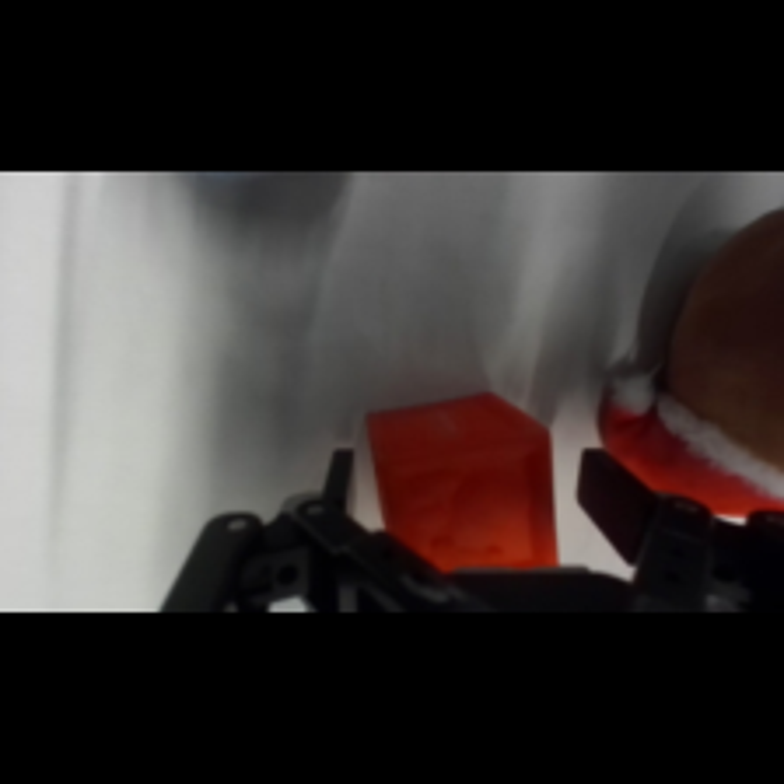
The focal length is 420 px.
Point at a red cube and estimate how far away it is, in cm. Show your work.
Pixel: (460, 460)
Edges: (378, 487), (549, 479)
Span in the image = sqrt((549 - 378)^2 + (487 - 479)^2) = 171 px
Real span: about 5.5 cm
Distance = focal length * real span / span in the image = 420 * 5.5 / 171 = 13.5 cm
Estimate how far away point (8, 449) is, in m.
0.158
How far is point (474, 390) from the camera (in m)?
0.176
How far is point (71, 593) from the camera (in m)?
0.175
